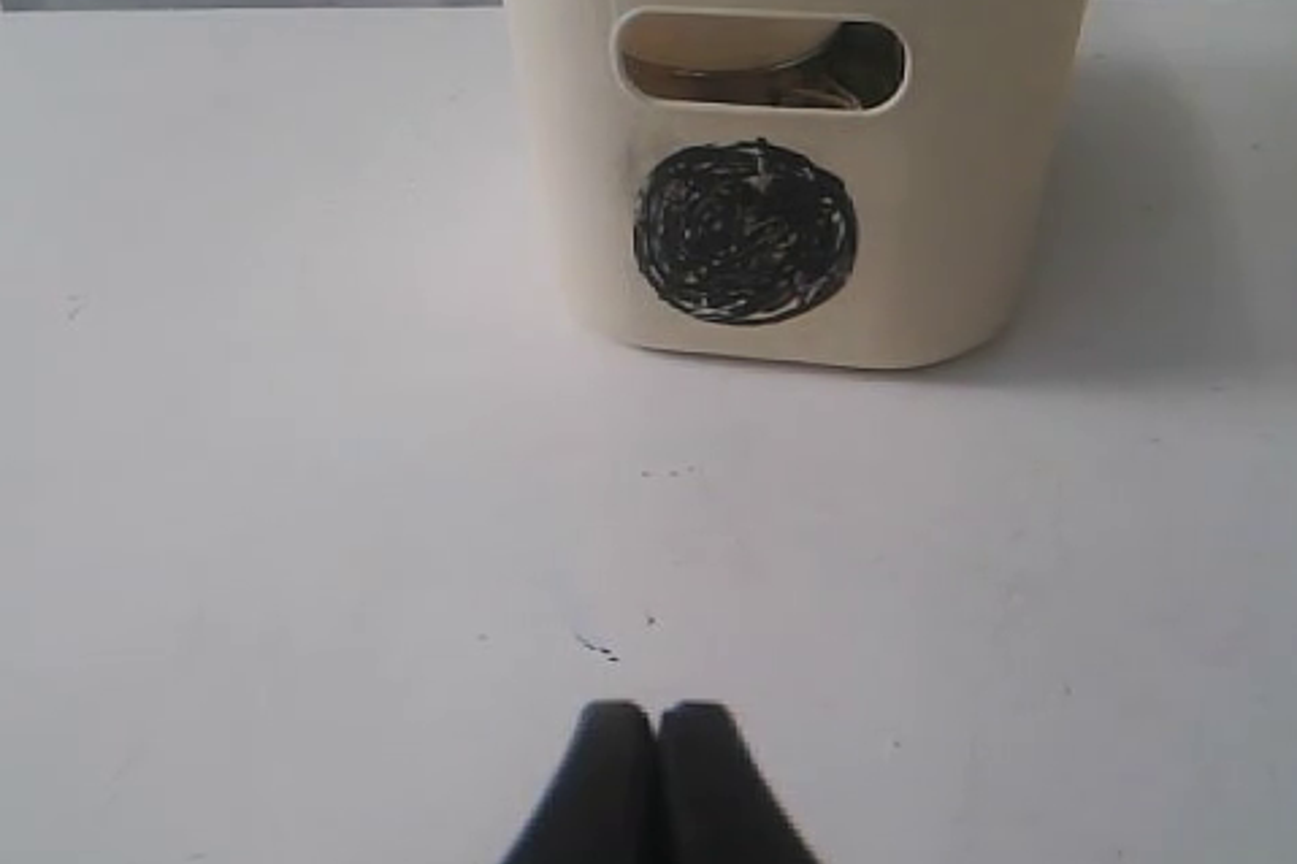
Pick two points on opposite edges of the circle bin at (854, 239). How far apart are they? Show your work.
Real size ≈ 15.1 cm
Edge pixels: (526, 111), (1060, 111)
Apparent size = 1060 − 526 = 534 px
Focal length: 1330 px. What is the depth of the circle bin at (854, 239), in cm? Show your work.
Depth = focal length × real size / apparent size = 1330 × 15.1 / 534 = 37.6 cm
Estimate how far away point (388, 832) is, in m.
0.29
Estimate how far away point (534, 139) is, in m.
0.40
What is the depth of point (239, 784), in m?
0.31
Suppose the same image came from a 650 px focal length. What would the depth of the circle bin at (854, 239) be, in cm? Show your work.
Depth = focal length × real size / apparent size = 650 × 15.1 / 534 = 18.4 cm
